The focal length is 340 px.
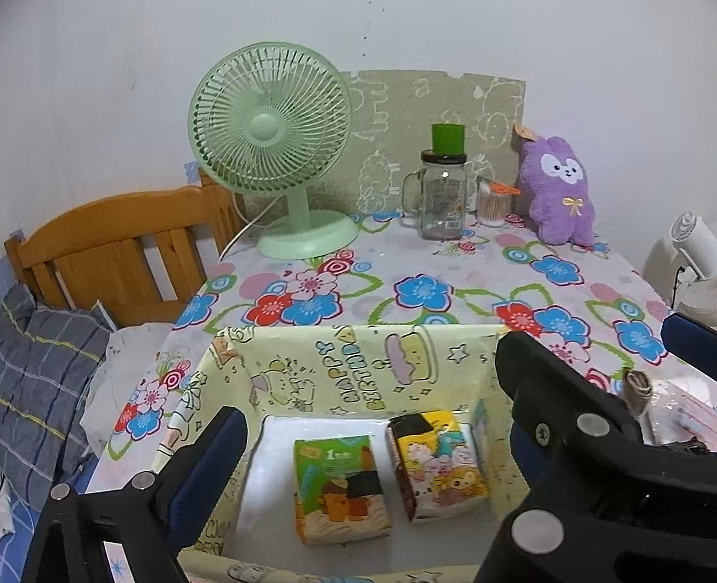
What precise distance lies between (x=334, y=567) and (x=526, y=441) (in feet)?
0.56

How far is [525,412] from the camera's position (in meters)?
0.07

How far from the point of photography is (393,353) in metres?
0.21

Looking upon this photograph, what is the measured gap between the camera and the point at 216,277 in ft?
1.63

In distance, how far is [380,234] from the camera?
0.58m

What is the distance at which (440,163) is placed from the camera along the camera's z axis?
0.47 metres

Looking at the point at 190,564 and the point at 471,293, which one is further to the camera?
the point at 471,293

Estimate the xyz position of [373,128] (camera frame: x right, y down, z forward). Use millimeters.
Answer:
(24, -307, 582)

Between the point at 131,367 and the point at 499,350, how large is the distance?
54.1 cm

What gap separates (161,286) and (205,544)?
0.77 meters

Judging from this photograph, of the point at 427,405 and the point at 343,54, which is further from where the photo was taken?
the point at 343,54

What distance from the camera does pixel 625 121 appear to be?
1.632 feet

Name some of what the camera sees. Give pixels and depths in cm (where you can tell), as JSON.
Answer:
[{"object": "green desk fan", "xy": [269, 141], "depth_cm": 37.9}, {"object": "box", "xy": [318, 371], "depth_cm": 22.3}, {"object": "checked pillow", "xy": [38, 365]}, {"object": "green cap", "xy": [449, 139], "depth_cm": 46.1}]

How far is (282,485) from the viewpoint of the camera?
21.0 cm

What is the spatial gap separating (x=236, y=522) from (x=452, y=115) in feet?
2.19

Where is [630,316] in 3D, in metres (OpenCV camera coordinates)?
(0.359, 0.026, 0.340)

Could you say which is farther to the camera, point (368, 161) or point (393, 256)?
point (368, 161)

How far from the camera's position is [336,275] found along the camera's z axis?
46.9 centimetres
